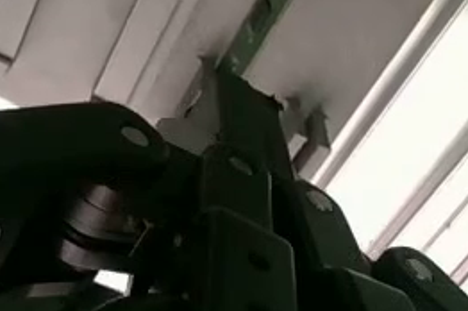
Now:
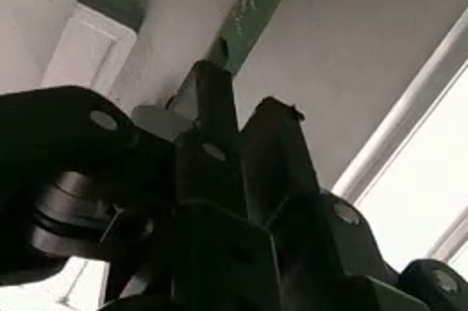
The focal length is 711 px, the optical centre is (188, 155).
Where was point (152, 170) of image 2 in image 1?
moved
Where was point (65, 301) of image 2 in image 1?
hidden
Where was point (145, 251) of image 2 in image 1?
moved
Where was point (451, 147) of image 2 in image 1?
[445, 83]
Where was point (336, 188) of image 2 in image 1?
[353, 119]
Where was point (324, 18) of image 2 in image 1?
out of view
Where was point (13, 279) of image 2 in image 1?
on the gripper
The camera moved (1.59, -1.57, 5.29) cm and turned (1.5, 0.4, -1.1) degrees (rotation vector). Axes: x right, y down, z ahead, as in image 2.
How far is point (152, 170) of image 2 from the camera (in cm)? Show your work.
Match in image 1: it moved, so can't triangulate
Depth by eye ~ 11.6 cm
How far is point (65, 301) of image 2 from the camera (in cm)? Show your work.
Match in image 1: hidden, so can't triangulate
Depth by eye ~ 25.2 cm
